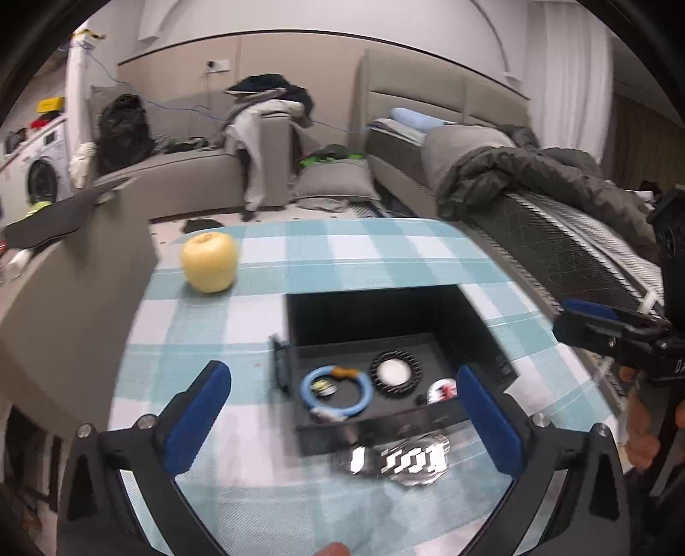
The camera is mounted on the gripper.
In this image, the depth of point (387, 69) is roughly 52.8 inches.
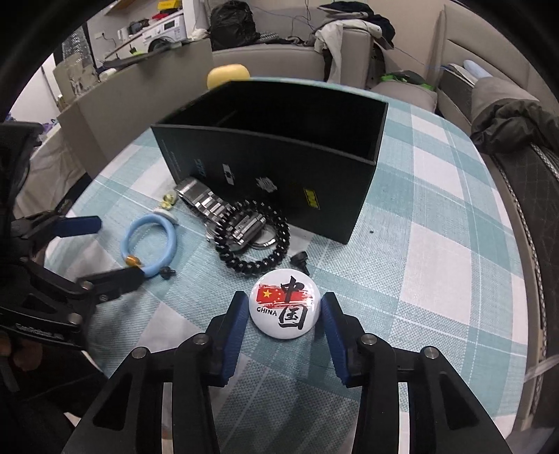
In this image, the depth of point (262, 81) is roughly 7.0 inches.
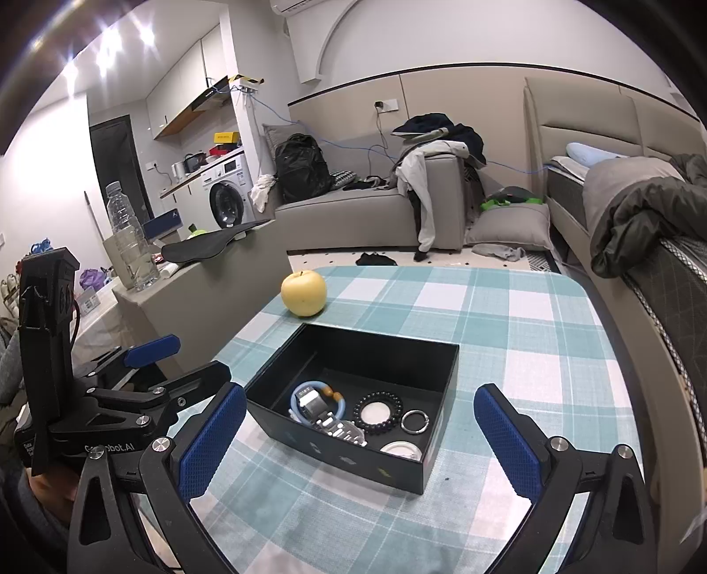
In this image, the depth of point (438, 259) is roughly 52.9 inches.
